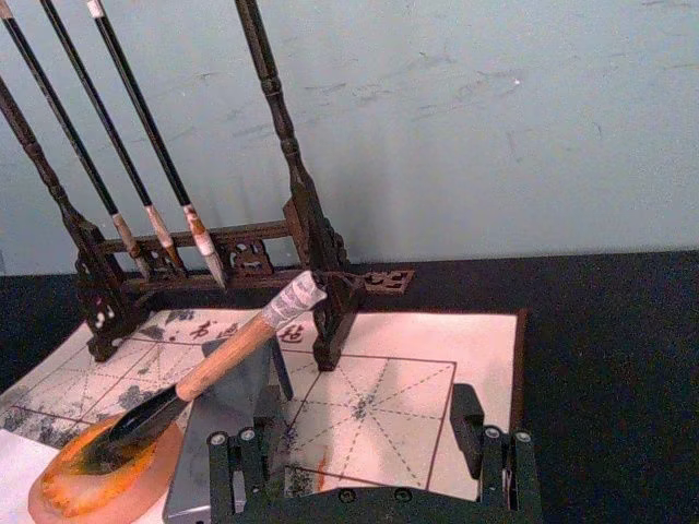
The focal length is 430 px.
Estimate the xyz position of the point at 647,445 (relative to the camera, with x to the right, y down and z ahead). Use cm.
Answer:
(15.5, 9.5, 21.9)

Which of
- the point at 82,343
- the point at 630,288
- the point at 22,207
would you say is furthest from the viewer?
the point at 22,207

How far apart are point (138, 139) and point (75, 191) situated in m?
0.162

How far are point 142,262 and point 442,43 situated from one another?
0.317 meters

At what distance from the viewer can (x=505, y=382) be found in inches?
10.84

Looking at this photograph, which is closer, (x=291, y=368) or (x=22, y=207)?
(x=291, y=368)

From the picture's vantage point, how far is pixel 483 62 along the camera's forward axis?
32.6 cm

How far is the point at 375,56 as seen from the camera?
1.150 ft

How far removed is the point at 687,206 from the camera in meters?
0.329

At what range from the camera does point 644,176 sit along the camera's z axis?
329 mm

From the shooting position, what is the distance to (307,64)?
374 millimetres

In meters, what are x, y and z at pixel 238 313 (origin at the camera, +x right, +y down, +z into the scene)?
(-0.110, 0.052, 0.436)

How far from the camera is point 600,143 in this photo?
1.076 ft

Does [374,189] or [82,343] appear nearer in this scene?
[374,189]

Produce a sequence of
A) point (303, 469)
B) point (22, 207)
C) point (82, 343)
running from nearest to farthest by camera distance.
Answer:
point (303, 469)
point (82, 343)
point (22, 207)

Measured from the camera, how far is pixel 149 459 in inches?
10.69

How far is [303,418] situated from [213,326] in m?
0.172

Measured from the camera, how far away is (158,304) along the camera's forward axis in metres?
0.493

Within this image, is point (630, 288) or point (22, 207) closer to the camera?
point (630, 288)

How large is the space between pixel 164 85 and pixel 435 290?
1.116 feet

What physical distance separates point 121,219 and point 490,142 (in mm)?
324

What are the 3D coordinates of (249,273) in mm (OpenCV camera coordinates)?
(-83, 9, 369)

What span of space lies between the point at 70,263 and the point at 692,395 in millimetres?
776
